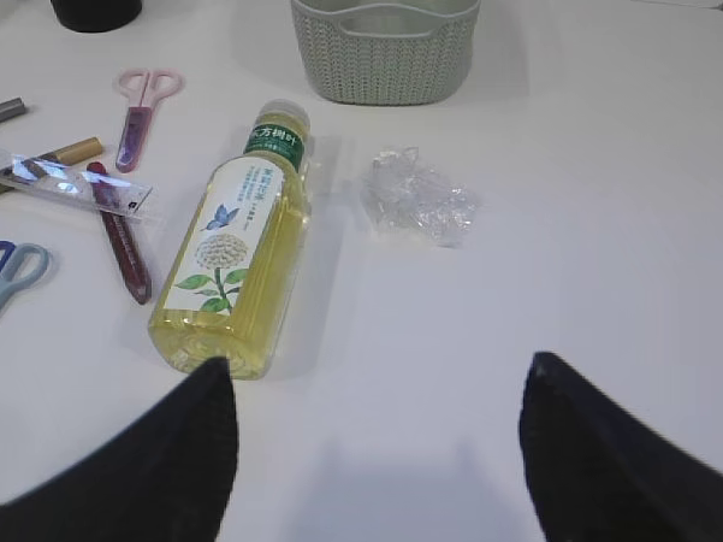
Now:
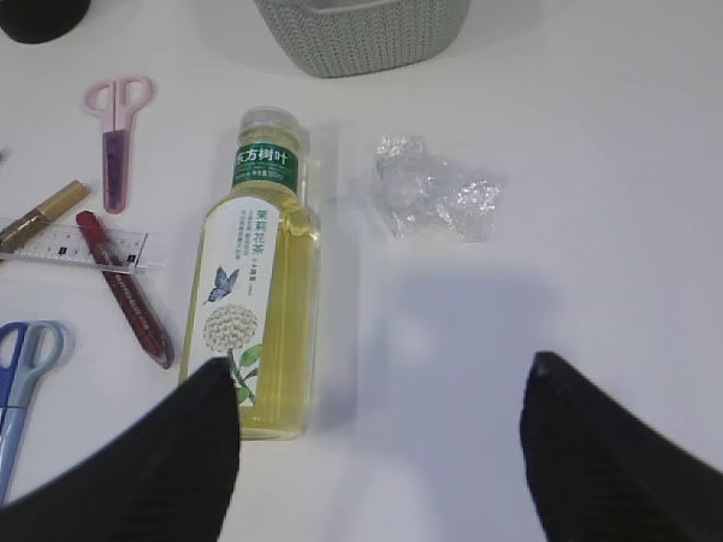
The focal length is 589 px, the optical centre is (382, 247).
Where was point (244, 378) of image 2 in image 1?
[226, 292]
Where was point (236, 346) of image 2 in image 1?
[224, 266]
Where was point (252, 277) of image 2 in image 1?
[249, 217]
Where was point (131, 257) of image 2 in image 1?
[133, 203]
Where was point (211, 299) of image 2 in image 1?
[208, 227]
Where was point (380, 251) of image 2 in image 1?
[362, 240]
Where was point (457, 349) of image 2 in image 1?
[418, 329]
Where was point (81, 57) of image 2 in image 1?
[123, 49]
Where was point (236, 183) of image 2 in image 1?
[247, 151]
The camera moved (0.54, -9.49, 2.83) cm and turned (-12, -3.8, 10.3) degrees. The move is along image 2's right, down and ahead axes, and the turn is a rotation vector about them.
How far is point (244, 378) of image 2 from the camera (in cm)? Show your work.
In image 1: (226, 292)
Lens distortion: small
Corrected for the turn = (226, 292) rotated by (12, 3.8, -10.3) degrees = (266, 192)
Disparity in y = 192 - 378 = -186 px
Pixels from centre = 192 - 247 = -55 px
Depth = (focal length * move down - pixels from centre * move ahead) / disparity = (589 * (-9.49) - (-55) * 2.83) / (-186) = (-5589.61 - (-155.65)) / (-186) = -5433.96 / (-186) = 29.2 cm
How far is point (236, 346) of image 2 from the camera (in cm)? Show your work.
In image 1: (224, 266)
Lens distortion: small
Corrected for the turn = (224, 266) rotated by (12, 3.8, -10.3) degrees = (259, 167)
Disparity in y = 167 - 346 = -179 px
Pixels from centre = 167 - 247 = -80 px
Depth = (focal length * move down - pixels from centre * move ahead) / disparity = (589 * (-9.49) - (-80) * 2.83) / (-179) = (-5589.61 - (-226.4)) / (-179) = -5363.21 / (-179) = 30.0 cm
